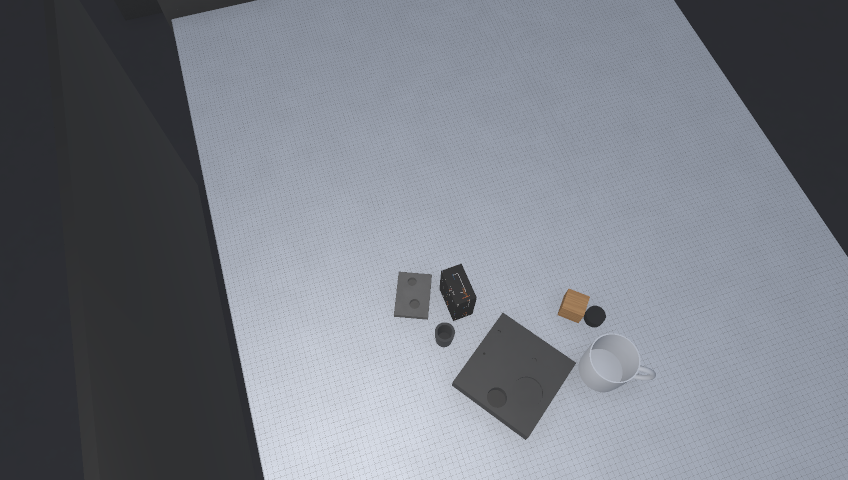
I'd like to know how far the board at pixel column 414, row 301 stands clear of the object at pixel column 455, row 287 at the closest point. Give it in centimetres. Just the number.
1.7
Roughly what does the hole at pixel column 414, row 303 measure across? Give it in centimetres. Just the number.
2.0
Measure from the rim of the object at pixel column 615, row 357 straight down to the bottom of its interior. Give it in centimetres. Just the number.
8.5
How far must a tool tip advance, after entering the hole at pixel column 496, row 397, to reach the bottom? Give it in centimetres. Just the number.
2.1
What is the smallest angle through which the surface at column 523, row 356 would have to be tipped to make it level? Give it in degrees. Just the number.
0
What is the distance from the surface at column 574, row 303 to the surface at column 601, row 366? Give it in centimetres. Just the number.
12.4
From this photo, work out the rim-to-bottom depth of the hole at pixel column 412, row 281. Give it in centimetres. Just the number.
1.1
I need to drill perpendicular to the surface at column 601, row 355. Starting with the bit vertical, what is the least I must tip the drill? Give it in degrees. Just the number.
1
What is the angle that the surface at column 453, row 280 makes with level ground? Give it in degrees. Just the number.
1
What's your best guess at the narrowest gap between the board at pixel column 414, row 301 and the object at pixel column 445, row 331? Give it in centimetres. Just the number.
3.1
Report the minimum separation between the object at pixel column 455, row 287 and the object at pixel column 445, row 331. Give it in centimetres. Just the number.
2.1
